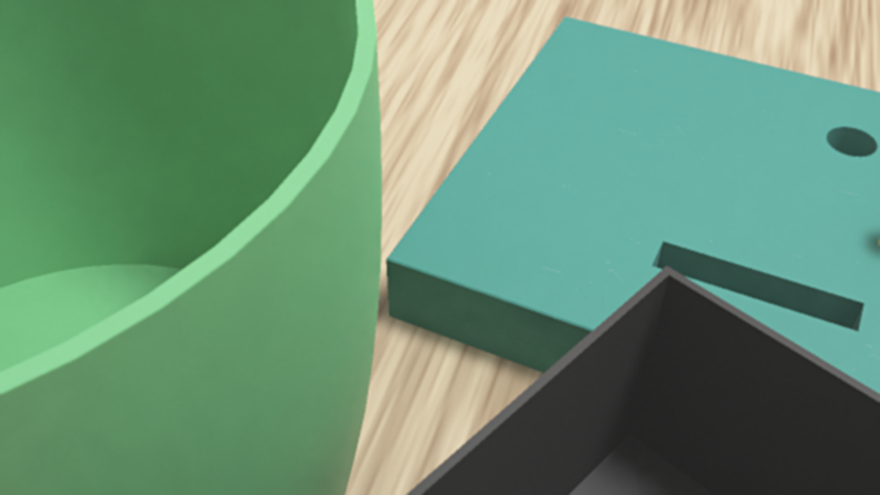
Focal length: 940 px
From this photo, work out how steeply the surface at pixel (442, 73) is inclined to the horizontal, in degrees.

approximately 0°

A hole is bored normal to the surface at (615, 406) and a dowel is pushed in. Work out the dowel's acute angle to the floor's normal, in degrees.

approximately 90°

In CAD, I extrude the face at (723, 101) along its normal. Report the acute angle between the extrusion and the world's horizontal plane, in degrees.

approximately 90°

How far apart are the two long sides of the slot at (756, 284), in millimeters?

approximately 12 millimeters

